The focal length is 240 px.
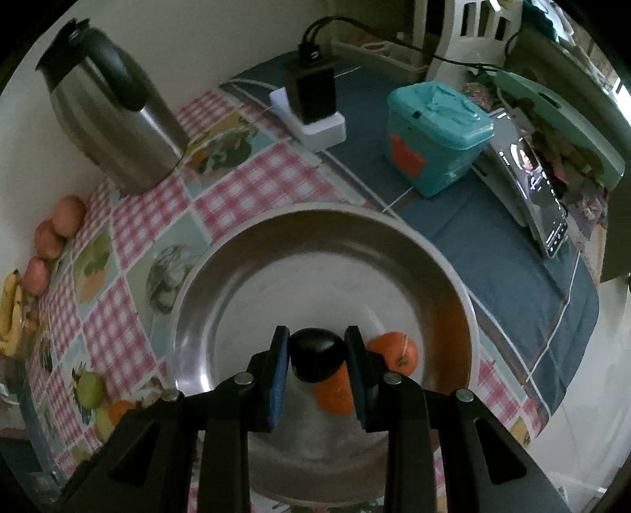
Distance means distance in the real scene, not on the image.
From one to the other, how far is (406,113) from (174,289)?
0.26 m

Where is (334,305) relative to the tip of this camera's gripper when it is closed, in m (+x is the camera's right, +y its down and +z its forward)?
(0.015, -0.009, 0.062)

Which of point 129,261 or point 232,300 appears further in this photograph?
point 129,261

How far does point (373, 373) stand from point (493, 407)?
6.65 inches

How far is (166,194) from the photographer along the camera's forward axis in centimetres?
25.2

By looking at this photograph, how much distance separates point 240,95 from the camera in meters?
0.30

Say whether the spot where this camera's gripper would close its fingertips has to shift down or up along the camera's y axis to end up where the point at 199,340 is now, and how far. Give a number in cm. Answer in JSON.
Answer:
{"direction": "down", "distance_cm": 2.2}

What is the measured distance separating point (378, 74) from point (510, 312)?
0.39m

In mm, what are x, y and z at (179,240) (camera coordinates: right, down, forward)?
(-144, -32, 227)

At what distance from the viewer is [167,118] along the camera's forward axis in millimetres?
224

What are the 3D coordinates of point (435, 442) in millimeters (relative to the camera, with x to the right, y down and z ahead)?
(80, 113, 116)

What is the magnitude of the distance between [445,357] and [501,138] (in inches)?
8.64

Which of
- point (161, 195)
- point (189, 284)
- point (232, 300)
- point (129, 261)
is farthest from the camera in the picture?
point (161, 195)

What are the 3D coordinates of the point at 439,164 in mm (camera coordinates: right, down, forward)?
(101, -86, 164)

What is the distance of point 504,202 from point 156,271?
38.9 centimetres

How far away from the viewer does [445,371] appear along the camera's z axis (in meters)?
0.15

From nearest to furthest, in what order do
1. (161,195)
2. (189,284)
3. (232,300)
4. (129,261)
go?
1. (189,284)
2. (232,300)
3. (129,261)
4. (161,195)

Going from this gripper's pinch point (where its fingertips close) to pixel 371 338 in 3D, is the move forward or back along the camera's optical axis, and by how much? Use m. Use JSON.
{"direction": "forward", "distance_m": 0.050}

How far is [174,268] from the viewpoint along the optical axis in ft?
0.72

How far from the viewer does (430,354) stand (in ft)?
0.54

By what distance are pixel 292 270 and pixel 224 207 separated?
0.10m

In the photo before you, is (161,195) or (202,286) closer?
(202,286)

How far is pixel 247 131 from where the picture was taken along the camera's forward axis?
0.26m

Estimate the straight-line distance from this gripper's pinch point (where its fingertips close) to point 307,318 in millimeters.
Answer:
62

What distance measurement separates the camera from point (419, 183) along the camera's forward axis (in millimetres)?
202

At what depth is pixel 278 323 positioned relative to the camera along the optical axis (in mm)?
192

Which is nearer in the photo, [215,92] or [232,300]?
[232,300]
